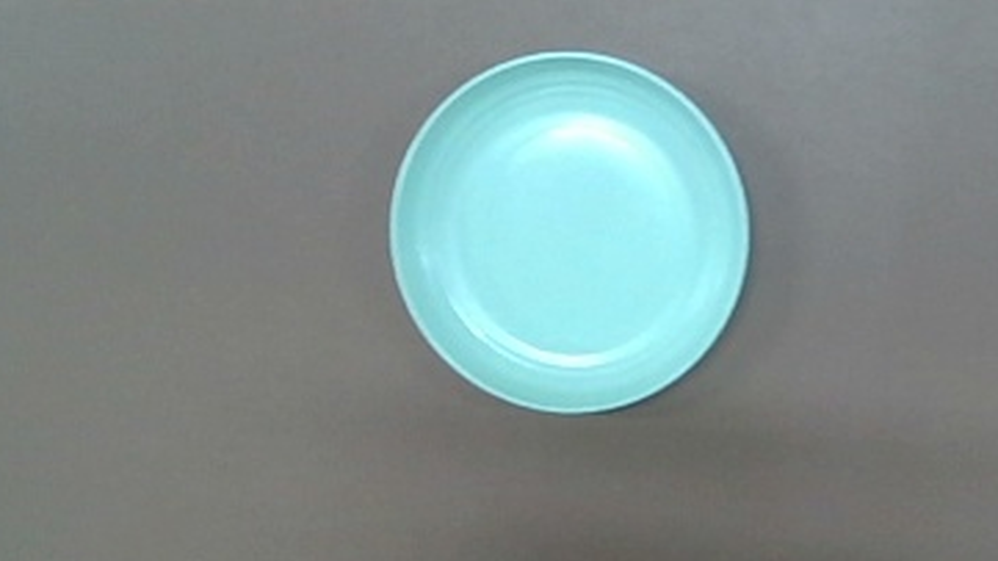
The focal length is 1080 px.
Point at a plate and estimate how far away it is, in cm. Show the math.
Position in the image: (568, 225)
Opposite edges: (569, 53), (569, 410)
Apparent size = 410 - 53 = 357 px
True size ~ 19.6 cm
Distance = focal length * true size / apparent size = 1080 * 19.6 / 357 = 59.3 cm
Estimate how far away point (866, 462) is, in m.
0.616
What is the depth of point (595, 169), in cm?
59.9
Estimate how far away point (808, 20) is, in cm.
58.1
